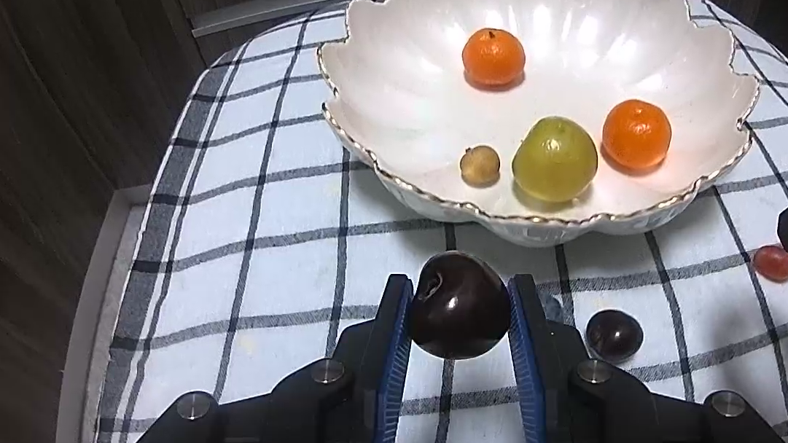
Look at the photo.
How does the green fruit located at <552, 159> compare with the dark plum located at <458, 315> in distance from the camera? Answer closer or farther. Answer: farther
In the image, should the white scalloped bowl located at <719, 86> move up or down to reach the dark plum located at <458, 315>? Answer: down
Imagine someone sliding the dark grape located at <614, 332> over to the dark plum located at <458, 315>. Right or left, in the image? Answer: left
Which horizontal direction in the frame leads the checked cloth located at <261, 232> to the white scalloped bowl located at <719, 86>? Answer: right
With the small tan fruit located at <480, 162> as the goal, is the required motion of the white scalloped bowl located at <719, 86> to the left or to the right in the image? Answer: left
